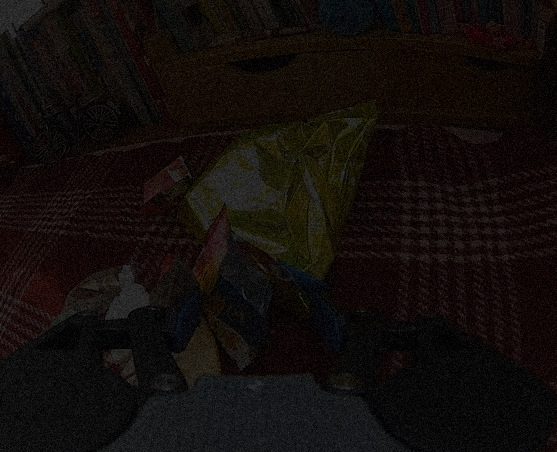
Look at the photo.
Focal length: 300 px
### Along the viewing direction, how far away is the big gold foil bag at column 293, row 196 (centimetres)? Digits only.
19.6

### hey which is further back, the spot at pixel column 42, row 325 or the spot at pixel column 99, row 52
spot at pixel column 99, row 52

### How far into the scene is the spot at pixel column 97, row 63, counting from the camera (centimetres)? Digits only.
35.9

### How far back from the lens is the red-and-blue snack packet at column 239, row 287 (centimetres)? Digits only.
13.1

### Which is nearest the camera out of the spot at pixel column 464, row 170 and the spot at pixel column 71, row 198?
spot at pixel column 464, row 170

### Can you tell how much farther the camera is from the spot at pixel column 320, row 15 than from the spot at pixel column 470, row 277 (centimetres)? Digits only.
7.0

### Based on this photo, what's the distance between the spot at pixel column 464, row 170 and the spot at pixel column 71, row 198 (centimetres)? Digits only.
41.7

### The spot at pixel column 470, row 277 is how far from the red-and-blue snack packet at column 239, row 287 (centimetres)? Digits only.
14.5

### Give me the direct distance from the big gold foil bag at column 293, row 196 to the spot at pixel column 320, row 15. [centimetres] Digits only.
18.4

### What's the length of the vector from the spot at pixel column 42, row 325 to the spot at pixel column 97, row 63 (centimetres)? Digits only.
37.6

